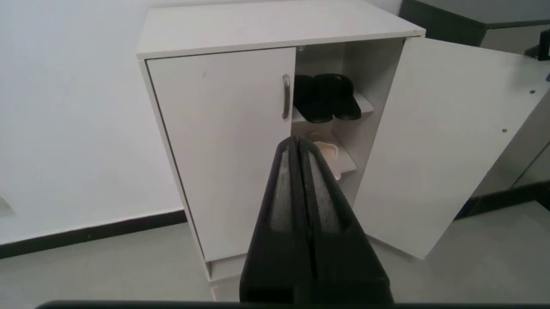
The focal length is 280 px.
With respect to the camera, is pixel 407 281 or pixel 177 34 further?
pixel 407 281

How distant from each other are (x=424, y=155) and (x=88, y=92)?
87.5 centimetres

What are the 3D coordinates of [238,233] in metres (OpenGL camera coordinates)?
(-0.104, -0.219, -0.825)

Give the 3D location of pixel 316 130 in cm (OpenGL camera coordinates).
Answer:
(15.5, 9.9, -102.6)

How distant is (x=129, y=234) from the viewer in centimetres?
110.5

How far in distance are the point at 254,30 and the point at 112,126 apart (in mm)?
542

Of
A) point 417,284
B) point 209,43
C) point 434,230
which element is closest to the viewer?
point 209,43

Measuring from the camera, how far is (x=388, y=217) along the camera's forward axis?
872 millimetres

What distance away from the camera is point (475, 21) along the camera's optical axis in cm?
60.4

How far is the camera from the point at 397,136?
2.298 ft

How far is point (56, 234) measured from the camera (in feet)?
3.354

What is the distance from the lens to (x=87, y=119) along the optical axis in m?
0.785

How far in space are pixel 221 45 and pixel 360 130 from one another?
0.516m

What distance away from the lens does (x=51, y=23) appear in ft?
2.068

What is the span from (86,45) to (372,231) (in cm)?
97.1

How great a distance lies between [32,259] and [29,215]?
200 mm

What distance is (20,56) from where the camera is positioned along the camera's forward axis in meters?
0.653

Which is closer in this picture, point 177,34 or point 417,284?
point 177,34

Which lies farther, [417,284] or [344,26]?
[417,284]

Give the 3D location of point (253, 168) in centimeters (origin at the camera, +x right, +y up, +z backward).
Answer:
(-4.9, -2.5, -66.6)

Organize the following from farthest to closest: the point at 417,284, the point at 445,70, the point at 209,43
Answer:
the point at 417,284 > the point at 445,70 > the point at 209,43

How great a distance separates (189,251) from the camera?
1069 mm

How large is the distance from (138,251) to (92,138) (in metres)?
0.473
